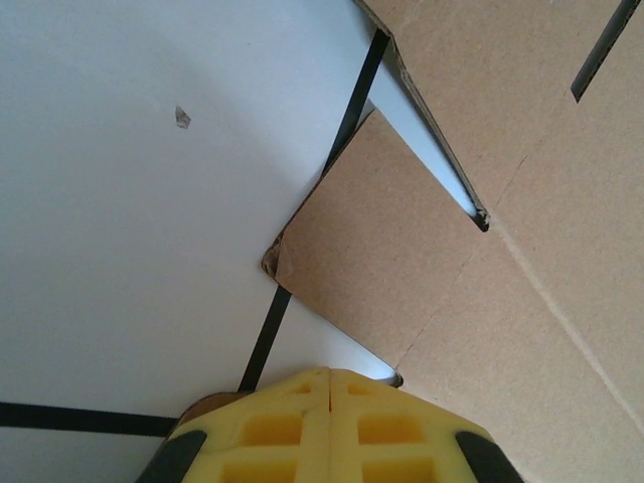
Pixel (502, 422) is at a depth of 0.13 m.
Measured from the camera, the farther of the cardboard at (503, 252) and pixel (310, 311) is the cardboard at (503, 252).
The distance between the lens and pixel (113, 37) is 0.06 m.
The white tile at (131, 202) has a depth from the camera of 0.07 m.
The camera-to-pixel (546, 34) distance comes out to 0.12 m.
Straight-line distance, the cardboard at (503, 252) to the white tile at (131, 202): 0.10 m.
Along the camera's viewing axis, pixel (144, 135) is 0.07 m out.
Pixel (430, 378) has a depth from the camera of 0.11 m.
